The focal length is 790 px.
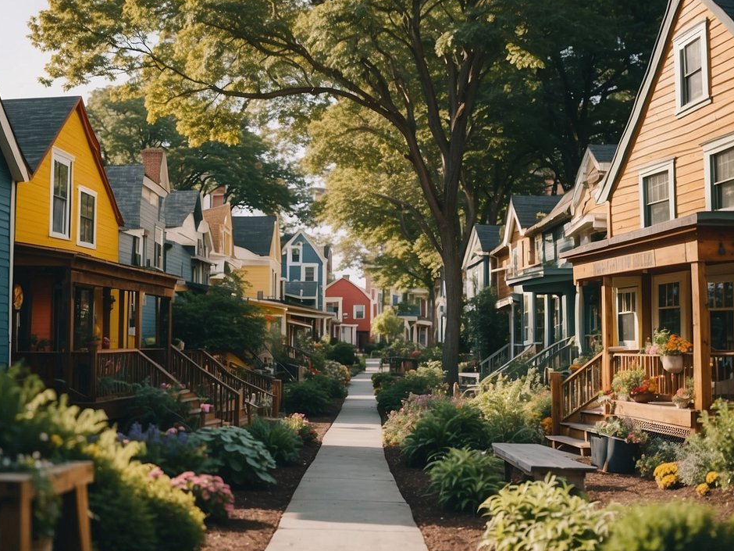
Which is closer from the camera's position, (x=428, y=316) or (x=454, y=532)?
(x=454, y=532)

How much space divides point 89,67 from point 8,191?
7.90 meters

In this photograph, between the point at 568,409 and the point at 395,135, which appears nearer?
the point at 568,409

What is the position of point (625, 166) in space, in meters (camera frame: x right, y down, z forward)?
(5.78, -2.45, 17.94)

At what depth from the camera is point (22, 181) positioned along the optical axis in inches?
603

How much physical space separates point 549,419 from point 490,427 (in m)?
2.29

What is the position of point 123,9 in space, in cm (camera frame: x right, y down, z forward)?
(-654, -714, 2108)

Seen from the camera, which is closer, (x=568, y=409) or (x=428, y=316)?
(x=568, y=409)

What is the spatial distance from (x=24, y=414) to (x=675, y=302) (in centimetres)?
1429

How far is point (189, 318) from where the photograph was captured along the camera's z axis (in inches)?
976

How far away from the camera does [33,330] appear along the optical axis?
18.3 metres

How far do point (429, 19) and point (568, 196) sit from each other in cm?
798

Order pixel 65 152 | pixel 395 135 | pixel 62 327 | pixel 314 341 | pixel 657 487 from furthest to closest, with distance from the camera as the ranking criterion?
pixel 314 341 → pixel 395 135 → pixel 65 152 → pixel 62 327 → pixel 657 487

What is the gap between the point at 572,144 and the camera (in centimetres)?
3312

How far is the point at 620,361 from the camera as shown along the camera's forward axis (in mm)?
15326

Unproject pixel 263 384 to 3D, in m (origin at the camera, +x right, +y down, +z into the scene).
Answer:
(-2.97, 3.14, 22.73)

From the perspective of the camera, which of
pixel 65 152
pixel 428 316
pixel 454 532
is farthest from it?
pixel 428 316

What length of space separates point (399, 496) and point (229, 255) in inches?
1388

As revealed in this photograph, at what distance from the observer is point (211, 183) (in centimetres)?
5541

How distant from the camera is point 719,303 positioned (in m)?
14.8

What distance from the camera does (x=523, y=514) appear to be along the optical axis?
7.43m

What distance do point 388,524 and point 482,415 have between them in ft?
19.1

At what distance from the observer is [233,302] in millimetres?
25389
